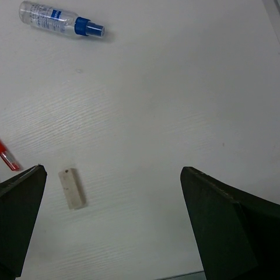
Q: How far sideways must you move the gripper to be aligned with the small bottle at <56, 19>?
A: 0.077 metres to the left.
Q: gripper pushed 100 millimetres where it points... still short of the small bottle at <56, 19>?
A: yes
